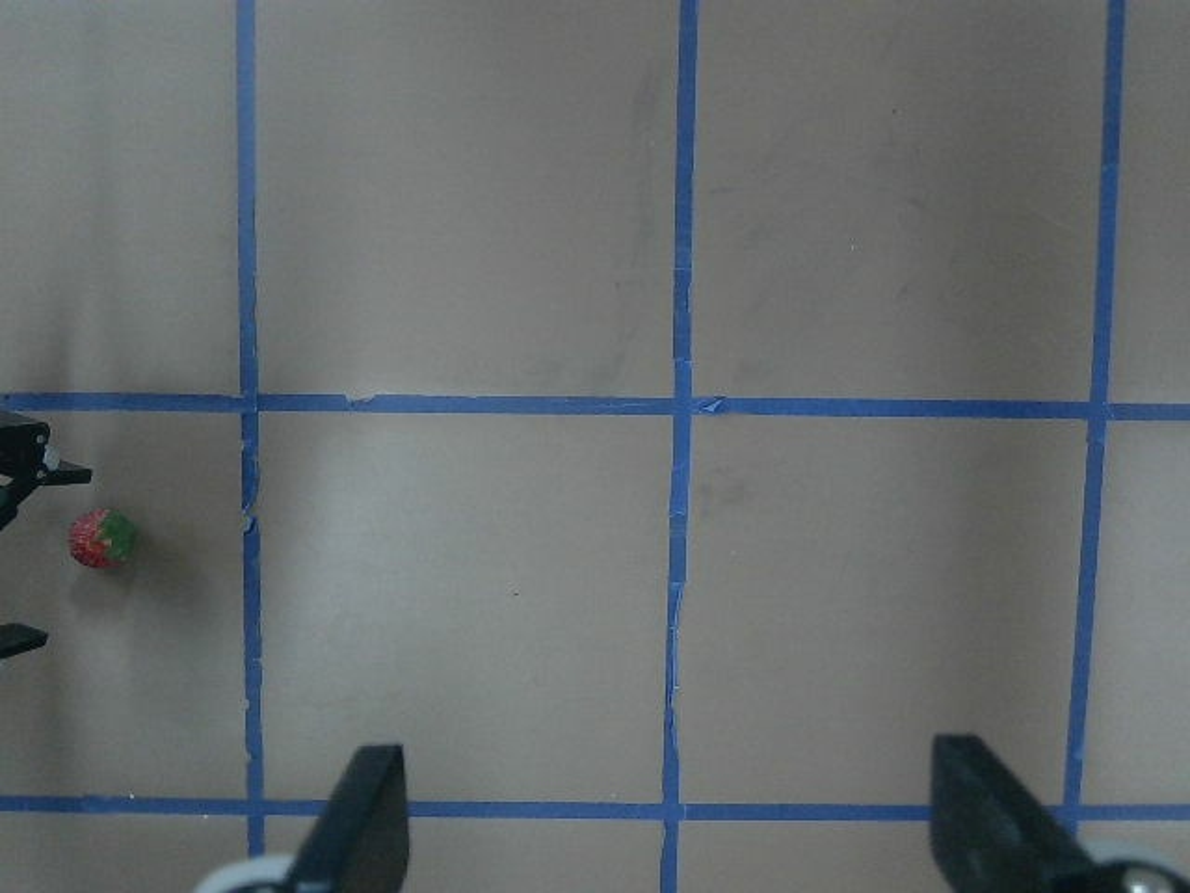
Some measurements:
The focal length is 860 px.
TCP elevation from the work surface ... 33.0 centimetres
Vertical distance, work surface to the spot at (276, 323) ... 0.0 centimetres
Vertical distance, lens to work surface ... 48.4 centimetres
